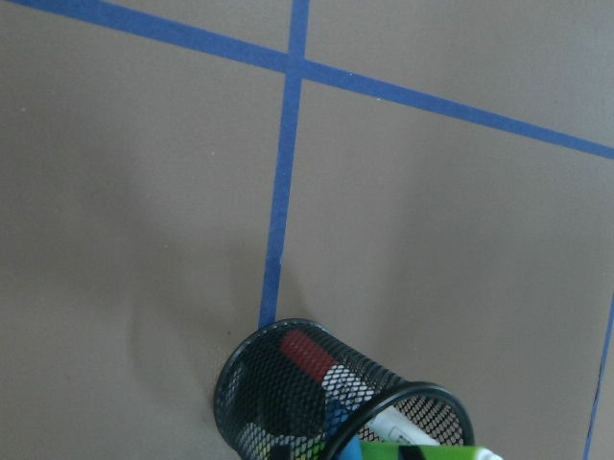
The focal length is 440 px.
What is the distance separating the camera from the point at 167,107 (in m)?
0.20

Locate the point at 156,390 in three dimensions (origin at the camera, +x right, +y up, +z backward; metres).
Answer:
(-0.074, -0.080, -0.219)

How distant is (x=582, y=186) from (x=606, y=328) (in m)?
0.16

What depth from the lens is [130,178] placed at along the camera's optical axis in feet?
0.65

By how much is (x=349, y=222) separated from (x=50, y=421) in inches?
7.05

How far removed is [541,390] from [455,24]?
1.064ft

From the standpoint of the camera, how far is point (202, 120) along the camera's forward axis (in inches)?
8.33

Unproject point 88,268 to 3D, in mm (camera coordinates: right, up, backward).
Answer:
(-96, -18, -195)

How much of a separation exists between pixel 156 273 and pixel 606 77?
0.40m

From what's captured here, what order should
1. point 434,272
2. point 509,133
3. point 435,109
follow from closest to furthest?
1. point 435,109
2. point 434,272
3. point 509,133

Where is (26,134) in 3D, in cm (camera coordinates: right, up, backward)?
(-11.2, 3.8, -17.6)

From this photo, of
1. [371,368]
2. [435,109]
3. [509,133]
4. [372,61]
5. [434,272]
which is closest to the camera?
[371,368]

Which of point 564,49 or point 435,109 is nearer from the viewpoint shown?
point 435,109

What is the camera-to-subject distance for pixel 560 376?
0.41 metres

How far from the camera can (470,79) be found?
0.979 ft

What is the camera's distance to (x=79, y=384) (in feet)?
0.66

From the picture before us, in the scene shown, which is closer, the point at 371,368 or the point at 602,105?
the point at 371,368

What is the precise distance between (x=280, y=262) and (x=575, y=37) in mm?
305

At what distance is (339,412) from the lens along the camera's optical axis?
0.614 feet

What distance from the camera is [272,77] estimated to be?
226 mm

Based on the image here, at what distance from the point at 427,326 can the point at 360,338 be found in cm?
5.9

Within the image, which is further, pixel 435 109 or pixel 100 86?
pixel 435 109

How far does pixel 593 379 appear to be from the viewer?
1.474 ft
